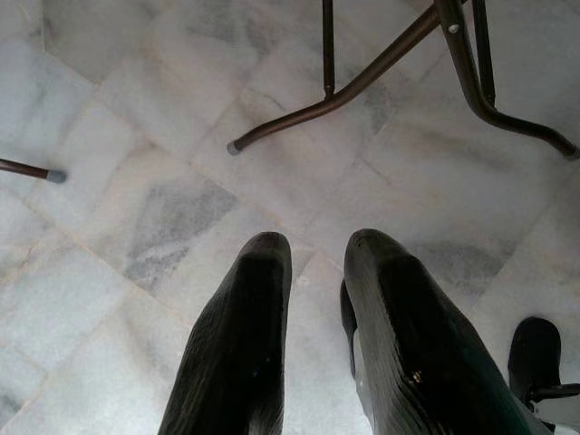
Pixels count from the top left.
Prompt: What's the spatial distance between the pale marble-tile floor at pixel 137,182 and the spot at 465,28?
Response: 64.6 centimetres

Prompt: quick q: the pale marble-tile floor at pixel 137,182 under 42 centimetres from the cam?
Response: no

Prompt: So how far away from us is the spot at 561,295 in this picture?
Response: 63.1 centimetres

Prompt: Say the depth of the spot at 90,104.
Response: 83.6 centimetres

